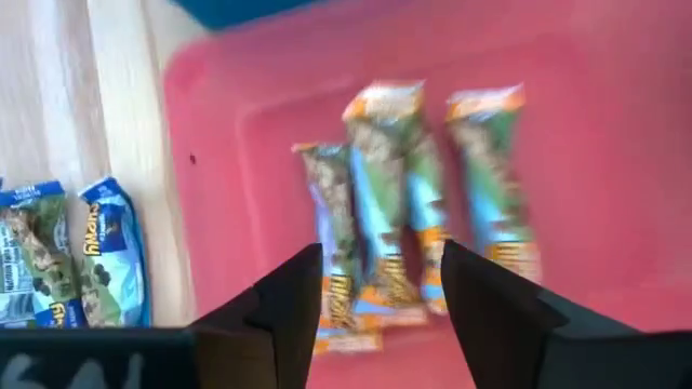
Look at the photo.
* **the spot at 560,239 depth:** 20 cm
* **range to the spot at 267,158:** 22 cm
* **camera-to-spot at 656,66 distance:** 20 cm
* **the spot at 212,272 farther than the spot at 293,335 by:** 15 cm
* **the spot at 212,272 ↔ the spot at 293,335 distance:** 17 cm
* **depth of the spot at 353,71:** 22 cm
